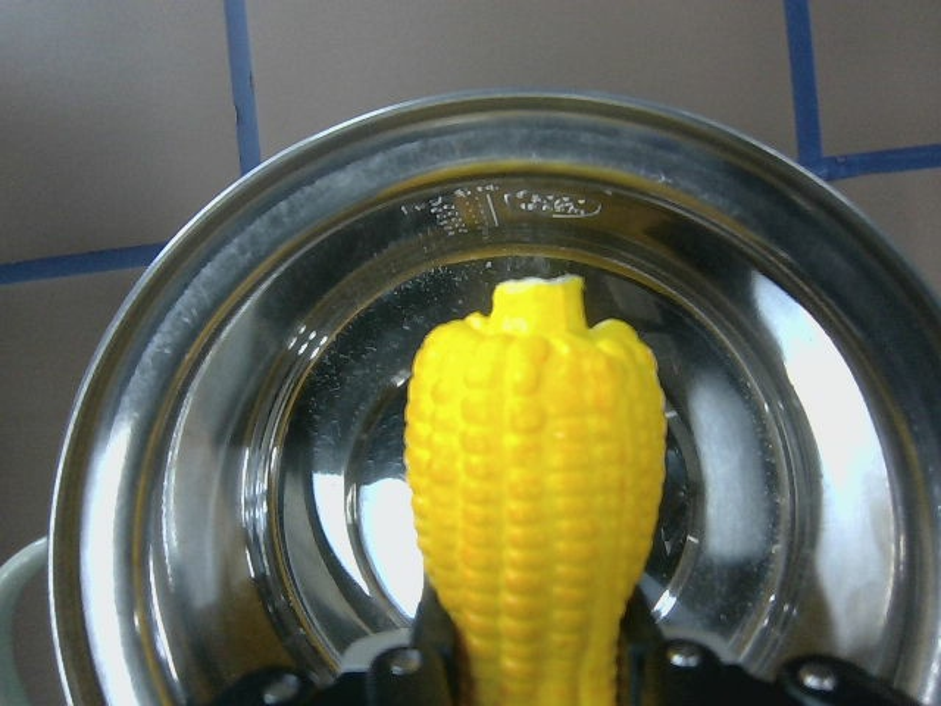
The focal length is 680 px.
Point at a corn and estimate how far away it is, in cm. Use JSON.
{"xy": [537, 427], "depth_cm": 12.9}
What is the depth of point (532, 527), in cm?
13.2
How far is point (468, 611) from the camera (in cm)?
13.8
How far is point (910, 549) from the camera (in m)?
0.17
